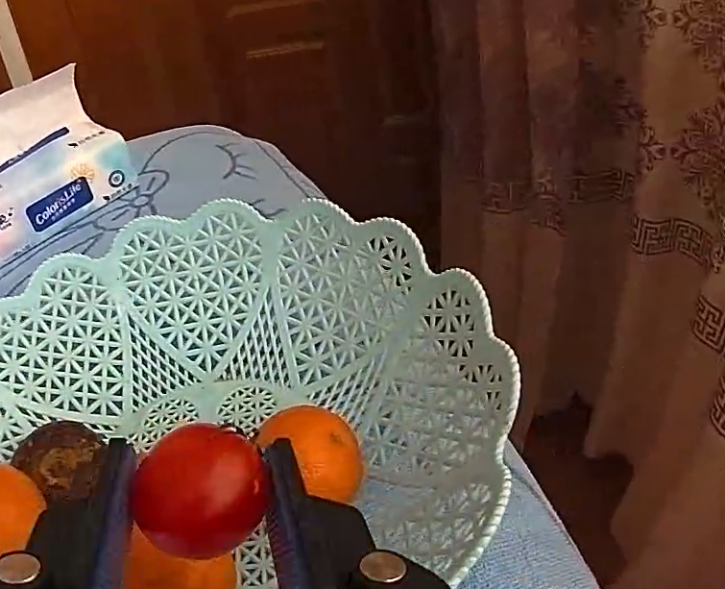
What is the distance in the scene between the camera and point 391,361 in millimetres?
223

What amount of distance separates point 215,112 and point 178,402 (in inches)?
37.98

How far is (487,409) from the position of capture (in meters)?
0.171

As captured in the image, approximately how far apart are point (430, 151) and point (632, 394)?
2.021 ft

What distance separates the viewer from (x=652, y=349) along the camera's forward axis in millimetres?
809

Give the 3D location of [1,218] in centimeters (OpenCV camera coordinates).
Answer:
(-23.3, -5.2, 33.2)

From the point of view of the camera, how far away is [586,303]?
0.878 metres

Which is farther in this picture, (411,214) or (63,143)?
(411,214)

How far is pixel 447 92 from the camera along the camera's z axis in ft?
2.895

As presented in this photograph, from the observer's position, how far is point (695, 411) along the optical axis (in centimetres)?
60.0

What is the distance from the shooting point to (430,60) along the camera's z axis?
107.9cm

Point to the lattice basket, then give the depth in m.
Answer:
(202, 296), 0.260 m

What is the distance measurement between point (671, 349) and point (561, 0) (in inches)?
18.91

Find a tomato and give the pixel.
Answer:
(200, 490)

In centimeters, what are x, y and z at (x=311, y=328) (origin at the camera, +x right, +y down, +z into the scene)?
(-2.1, 1.4, 24.9)

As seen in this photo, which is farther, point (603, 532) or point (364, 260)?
point (603, 532)

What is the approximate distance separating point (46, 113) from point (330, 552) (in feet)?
1.314

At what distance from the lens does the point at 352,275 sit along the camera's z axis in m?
0.242

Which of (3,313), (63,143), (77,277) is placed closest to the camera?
(3,313)
